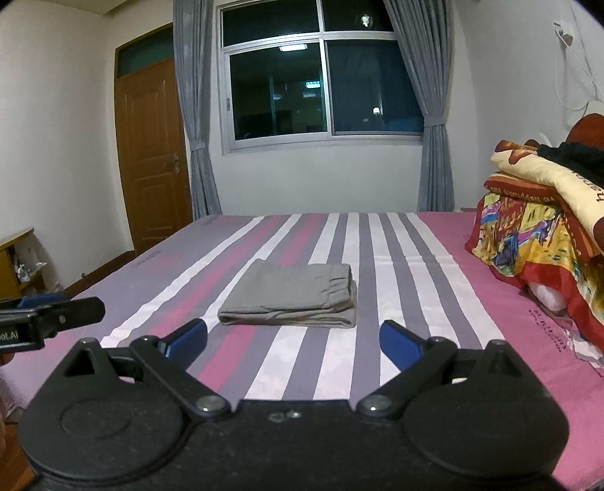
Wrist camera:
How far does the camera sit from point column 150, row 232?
about 2.46 meters

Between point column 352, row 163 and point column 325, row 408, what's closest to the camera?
point column 325, row 408

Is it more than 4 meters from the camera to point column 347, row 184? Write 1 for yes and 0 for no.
0

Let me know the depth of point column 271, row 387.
about 0.42 meters

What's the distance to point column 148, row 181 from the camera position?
about 2.27 meters

